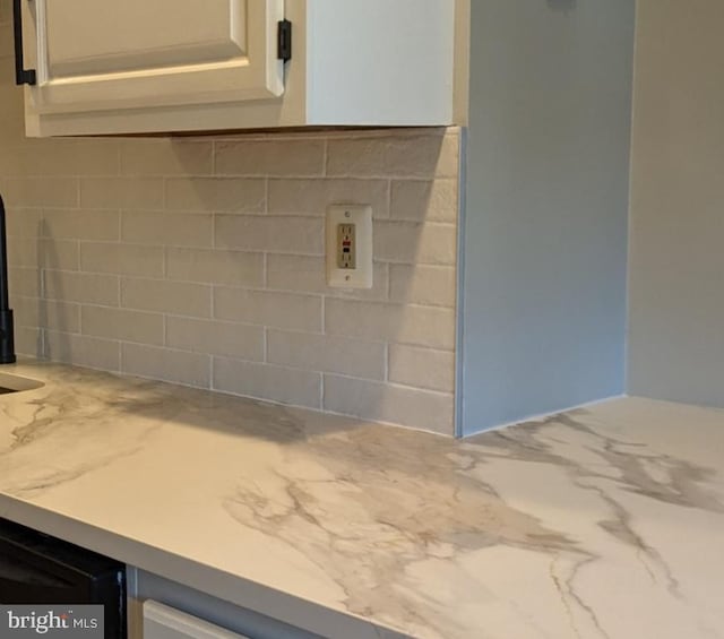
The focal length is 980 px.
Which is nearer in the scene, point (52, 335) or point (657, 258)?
point (657, 258)

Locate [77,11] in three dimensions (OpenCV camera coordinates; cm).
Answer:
(-40, -44, 140)

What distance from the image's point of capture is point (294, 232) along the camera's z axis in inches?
62.2

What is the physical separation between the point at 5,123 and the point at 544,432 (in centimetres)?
137

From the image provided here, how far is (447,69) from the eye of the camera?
1340 mm

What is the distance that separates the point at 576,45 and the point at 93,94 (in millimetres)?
726

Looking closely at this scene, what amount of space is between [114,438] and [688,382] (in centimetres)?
90

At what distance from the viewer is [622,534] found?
100cm

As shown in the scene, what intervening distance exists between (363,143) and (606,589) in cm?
81

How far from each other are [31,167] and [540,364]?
1.18 metres

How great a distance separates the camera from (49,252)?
2055 mm

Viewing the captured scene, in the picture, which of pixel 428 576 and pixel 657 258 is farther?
pixel 657 258

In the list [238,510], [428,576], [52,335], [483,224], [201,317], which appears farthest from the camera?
[52,335]

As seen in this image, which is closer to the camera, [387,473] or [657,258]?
[387,473]

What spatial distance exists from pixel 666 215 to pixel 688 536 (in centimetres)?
73

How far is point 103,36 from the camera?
4.47ft

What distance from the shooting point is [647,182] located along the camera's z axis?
1609 millimetres

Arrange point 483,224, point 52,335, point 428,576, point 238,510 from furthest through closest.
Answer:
point 52,335, point 483,224, point 238,510, point 428,576

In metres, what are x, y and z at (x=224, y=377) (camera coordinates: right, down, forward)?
(-0.24, 0.10, 1.73)

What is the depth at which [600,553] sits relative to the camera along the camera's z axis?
3.10 feet

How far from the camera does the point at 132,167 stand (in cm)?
185

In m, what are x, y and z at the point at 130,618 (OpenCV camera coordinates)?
(-0.25, 0.33, 1.08)

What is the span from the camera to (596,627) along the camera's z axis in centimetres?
79
